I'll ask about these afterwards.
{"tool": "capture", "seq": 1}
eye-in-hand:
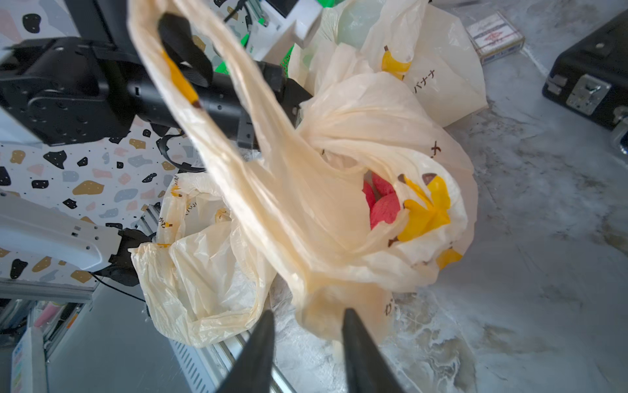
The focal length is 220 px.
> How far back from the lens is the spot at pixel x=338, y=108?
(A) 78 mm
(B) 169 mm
B
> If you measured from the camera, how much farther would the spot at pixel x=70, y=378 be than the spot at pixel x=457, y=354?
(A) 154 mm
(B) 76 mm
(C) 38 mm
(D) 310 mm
D
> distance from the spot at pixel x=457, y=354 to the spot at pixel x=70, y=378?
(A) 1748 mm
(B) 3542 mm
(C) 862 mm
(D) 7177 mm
C
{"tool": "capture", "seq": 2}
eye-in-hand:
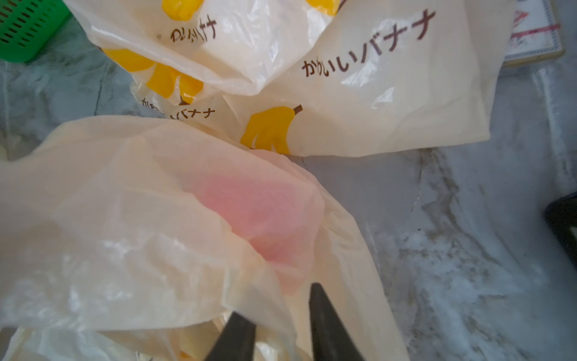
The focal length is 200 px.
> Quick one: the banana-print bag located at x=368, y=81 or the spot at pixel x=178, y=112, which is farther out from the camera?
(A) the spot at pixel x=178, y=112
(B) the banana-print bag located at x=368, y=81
A
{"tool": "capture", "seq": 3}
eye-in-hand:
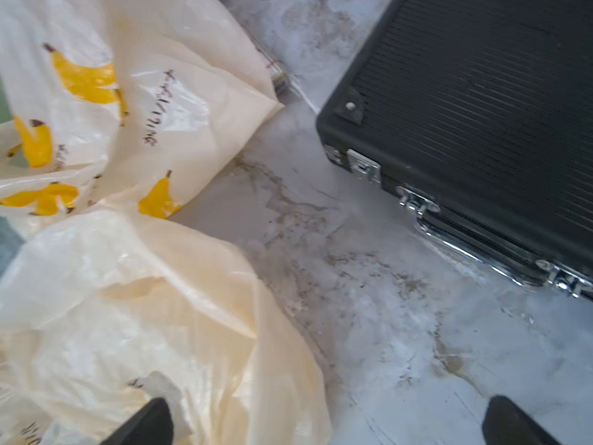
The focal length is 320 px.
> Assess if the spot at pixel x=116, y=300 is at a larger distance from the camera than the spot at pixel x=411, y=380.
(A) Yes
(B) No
B
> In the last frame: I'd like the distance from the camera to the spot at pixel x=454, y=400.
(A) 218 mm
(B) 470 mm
A
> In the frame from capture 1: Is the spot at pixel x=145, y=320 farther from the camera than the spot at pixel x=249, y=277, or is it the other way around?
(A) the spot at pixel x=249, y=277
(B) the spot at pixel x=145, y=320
B
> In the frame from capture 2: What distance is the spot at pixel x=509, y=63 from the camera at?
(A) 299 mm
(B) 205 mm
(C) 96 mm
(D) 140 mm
D
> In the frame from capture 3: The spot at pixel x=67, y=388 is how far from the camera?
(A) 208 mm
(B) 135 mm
A
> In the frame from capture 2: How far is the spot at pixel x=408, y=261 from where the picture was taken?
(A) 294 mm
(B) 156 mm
B
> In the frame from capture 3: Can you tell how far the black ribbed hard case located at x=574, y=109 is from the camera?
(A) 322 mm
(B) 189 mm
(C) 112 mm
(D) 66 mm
B
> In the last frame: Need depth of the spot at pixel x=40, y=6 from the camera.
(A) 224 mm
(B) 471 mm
A
